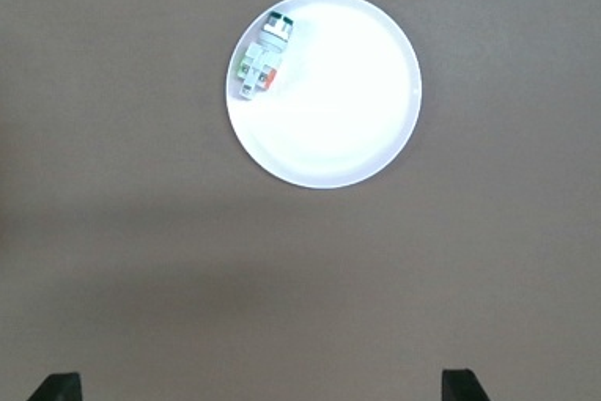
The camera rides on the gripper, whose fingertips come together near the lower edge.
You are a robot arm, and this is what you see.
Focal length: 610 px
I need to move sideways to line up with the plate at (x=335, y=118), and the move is 47 mm right.
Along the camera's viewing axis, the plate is 592 mm out.
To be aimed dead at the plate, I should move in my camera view up.
